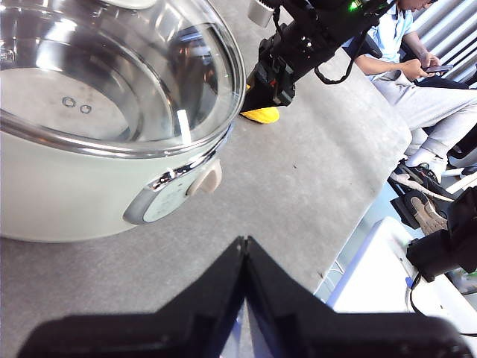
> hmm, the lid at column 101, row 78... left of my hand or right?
left
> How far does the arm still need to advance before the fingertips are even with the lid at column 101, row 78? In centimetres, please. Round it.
about 24 cm
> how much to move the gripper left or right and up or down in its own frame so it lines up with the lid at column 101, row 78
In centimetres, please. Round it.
left: 14 cm, up: 5 cm
